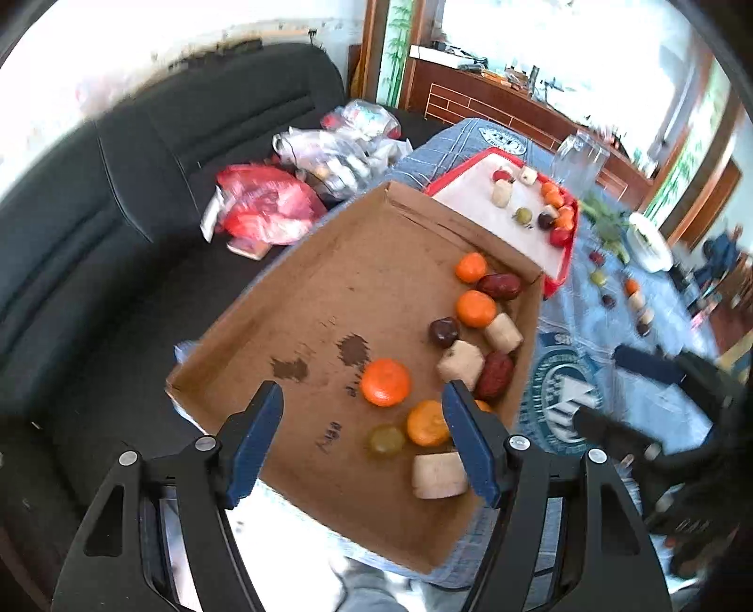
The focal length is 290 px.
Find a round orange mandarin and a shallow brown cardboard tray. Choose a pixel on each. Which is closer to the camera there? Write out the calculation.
Round orange mandarin: at (385, 382), depth ≈ 18.6 cm
Shallow brown cardboard tray: at (301, 301), depth ≈ 24.0 cm
Compare the depths: 18.6 < 24.0
Closer: round orange mandarin
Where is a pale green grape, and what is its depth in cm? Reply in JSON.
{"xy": [386, 440], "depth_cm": 17.9}
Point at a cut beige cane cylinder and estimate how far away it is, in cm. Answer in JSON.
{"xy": [440, 474], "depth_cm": 15.6}
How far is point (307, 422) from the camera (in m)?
0.188
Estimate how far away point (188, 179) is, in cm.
64.8
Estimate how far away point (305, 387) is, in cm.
20.1
